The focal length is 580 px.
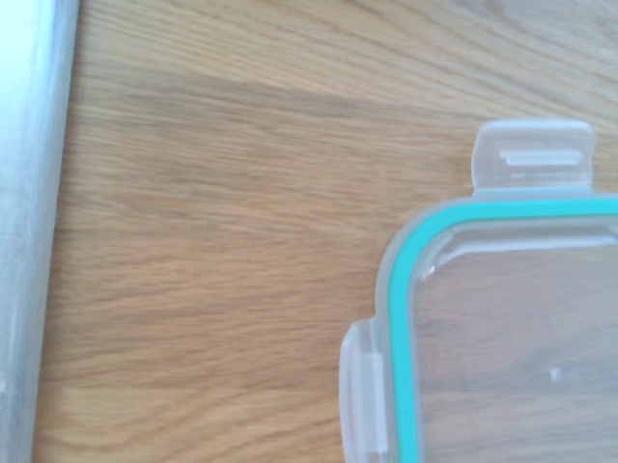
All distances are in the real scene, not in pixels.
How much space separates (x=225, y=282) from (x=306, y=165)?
0.049 meters

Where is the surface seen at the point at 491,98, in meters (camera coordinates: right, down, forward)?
(0.066, -0.052, 0.220)

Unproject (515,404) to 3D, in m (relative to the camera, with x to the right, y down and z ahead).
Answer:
(0.072, 0.062, 0.213)

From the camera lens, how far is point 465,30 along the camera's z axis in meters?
0.220

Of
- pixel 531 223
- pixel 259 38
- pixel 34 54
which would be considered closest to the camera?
pixel 34 54

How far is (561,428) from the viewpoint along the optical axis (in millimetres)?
217

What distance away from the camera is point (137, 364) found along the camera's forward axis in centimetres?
18.2

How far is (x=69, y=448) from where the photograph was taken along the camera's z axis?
175mm

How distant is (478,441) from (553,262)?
0.237ft

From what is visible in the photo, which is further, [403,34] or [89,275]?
[403,34]

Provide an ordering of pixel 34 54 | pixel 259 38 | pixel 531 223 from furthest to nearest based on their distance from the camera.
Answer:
pixel 531 223 > pixel 259 38 > pixel 34 54

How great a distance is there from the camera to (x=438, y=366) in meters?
0.207

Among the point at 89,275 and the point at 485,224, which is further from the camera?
the point at 485,224

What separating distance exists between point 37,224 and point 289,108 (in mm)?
88

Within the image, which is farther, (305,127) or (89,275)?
(305,127)

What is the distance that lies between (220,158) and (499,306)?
0.375ft

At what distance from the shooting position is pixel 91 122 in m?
0.184

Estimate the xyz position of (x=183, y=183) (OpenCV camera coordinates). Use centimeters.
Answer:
(-4.4, -1.7, 19.0)

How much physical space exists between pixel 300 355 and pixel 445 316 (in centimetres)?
5.5

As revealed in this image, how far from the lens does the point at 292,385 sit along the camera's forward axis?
0.634 ft

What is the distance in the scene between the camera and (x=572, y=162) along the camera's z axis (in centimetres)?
22.7

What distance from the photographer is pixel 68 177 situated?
181mm

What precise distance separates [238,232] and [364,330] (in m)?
0.055
